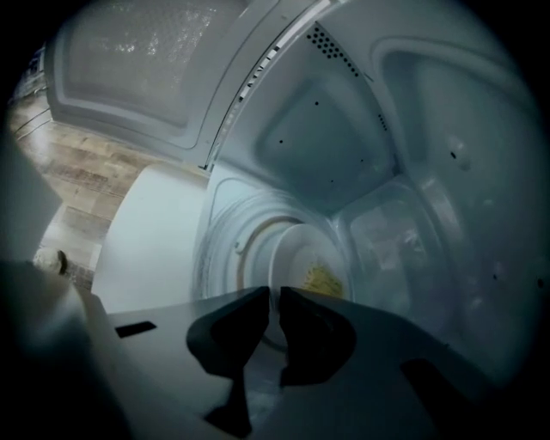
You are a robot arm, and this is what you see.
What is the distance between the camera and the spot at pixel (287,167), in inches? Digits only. 7.1
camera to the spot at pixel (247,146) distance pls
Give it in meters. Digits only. 0.141
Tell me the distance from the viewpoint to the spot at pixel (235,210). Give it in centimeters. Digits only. 14.2
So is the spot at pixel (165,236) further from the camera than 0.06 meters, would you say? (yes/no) Yes
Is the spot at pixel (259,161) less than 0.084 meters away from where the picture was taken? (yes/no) No
